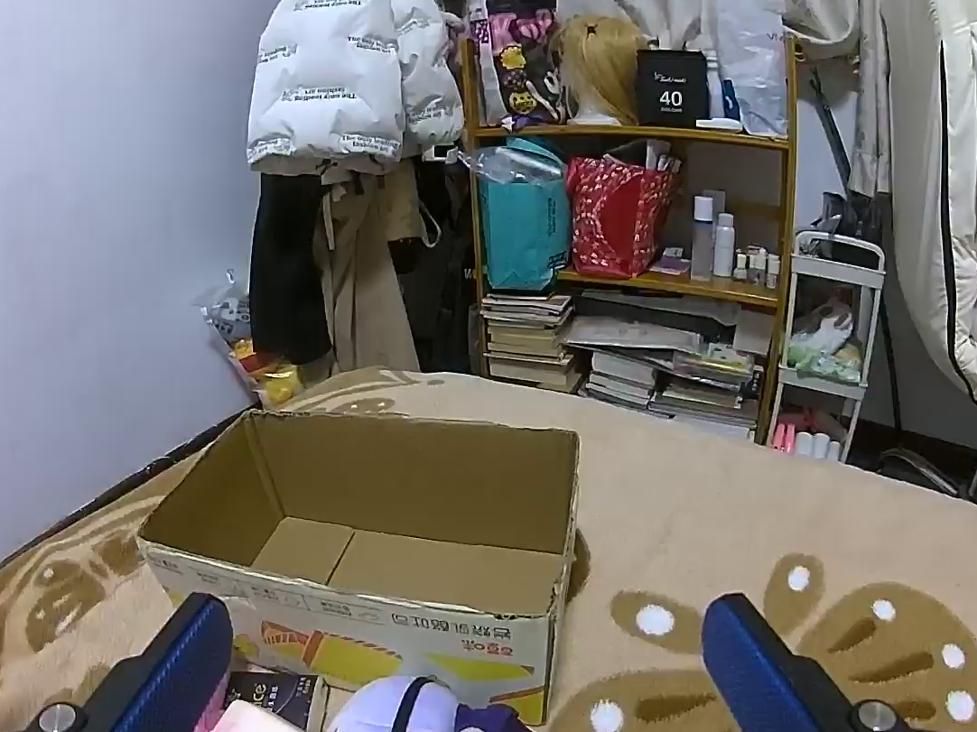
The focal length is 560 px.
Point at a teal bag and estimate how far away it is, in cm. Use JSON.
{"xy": [523, 215], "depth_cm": 108.2}
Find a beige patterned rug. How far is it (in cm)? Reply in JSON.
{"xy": [929, 643], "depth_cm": 27.6}
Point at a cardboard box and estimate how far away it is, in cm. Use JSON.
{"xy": [362, 549], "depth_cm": 42.4}
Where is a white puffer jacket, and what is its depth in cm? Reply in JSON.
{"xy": [352, 77], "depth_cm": 83.9}
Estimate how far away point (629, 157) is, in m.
1.019
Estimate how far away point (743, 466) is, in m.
0.504
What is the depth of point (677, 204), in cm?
114.7
